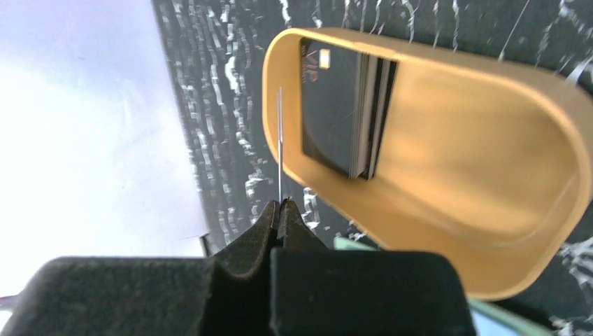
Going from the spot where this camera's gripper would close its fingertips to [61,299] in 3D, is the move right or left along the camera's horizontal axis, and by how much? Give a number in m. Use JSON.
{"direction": "left", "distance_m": 0.016}

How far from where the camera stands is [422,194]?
0.19m

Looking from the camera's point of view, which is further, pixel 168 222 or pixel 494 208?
pixel 168 222

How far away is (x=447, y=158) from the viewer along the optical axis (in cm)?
16.6

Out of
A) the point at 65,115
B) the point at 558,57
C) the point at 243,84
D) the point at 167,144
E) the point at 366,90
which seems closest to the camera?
the point at 558,57

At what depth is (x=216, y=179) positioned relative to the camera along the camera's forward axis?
0.52 metres

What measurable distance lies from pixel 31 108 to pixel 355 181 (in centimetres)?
54.8

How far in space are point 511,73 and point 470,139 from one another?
0.04m

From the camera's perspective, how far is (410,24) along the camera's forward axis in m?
0.17

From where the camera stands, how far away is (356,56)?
0.17 m

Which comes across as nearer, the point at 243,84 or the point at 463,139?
the point at 463,139

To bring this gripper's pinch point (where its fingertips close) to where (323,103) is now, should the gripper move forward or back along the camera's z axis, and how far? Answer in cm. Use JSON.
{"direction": "forward", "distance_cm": 5.4}

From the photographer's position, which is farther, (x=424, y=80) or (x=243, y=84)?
(x=243, y=84)

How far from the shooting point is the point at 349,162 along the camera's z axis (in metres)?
0.20

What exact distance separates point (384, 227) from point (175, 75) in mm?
474

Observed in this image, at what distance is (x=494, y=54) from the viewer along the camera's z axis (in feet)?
0.46

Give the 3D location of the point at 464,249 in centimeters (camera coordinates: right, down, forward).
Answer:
(9.0, 4.2, 16.1)

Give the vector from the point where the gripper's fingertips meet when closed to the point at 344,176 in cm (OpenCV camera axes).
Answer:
(4.0, -1.4, 6.0)

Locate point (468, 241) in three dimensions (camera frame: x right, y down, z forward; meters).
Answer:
(0.094, 0.039, 0.165)

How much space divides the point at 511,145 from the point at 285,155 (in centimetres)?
14.8

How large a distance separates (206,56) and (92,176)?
0.34m

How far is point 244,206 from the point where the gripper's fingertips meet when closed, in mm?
310

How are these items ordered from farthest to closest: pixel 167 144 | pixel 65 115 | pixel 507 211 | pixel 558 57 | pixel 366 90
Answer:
pixel 167 144, pixel 65 115, pixel 366 90, pixel 507 211, pixel 558 57

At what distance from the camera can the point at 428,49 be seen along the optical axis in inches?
5.97

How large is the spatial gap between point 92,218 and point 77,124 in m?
0.18

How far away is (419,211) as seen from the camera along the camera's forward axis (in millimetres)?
188

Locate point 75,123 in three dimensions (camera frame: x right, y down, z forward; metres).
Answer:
(-0.384, -0.082, 0.519)
